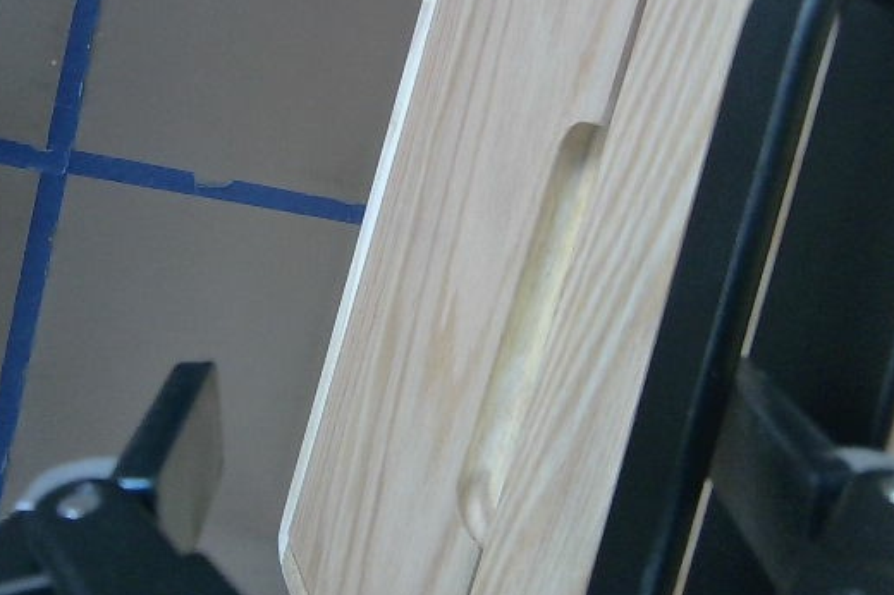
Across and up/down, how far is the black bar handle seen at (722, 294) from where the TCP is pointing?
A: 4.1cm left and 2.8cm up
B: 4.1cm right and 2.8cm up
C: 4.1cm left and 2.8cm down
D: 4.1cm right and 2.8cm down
B
